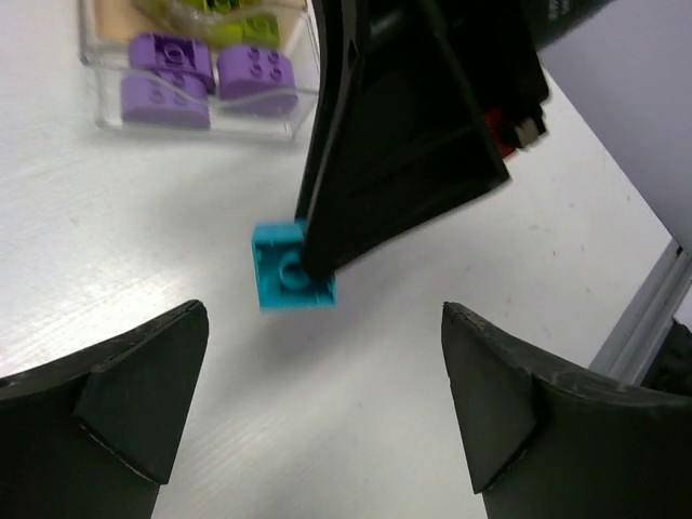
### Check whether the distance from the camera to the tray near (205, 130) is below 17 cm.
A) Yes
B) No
B) No

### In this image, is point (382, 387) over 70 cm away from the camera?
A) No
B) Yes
A) No

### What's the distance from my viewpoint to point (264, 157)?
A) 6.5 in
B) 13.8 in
B) 13.8 in

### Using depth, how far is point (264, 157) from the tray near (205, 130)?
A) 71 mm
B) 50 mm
B) 50 mm

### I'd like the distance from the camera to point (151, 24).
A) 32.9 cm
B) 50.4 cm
A) 32.9 cm

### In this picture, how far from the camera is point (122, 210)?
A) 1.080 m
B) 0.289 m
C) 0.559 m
B) 0.289 m

